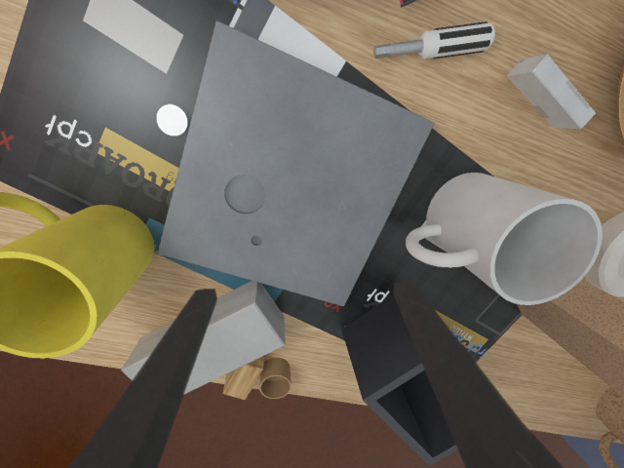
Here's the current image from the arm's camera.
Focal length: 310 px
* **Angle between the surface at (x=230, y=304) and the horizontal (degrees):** 90°
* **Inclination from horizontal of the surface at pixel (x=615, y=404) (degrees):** 87°
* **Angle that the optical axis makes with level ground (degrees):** 68°
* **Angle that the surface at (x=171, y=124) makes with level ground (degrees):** 0°
